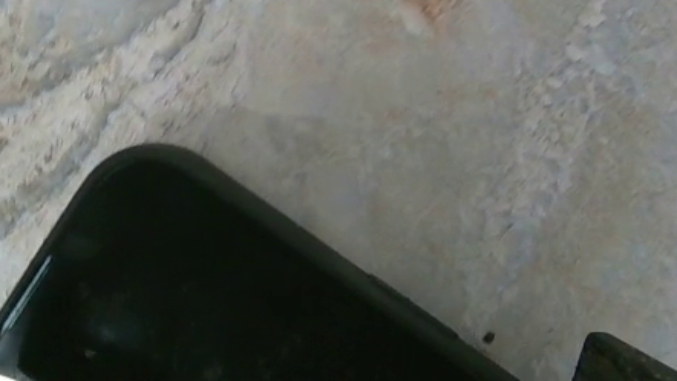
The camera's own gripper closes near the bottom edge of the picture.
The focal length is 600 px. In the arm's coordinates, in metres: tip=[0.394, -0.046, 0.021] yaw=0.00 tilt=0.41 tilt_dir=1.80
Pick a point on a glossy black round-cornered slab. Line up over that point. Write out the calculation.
Glossy black round-cornered slab: at (236, 363)
Going straight down, the gripper lands at: (287, 351)
Error right in the picture ≈ -0.009 m
Error up in the picture ≈ -0.003 m
Picture right, in the arm's axes = (cos(yaw), sin(yaw)) = (cos(0.00), sin(0.00)) = (1.000, 0.000)
Picture up, in the arm's axes = (-sin(yaw), cos(yaw)) = (0.000, 1.000)
Move = error right × picture right + error up × picture up = -0.009 × (1.000, 0.000) + (-0.003) × (0.000, 1.000) = (-0.009, -0.003) m
Target = tip + move = (0.394, -0.046) + (-0.009, -0.003) = (0.385, -0.049) m
Distance to move = √((-0.009)² + (-0.003)²) = 0.009 m
Lined up before moving (within 0.02 m)? 0.009 < 0.02, so yes
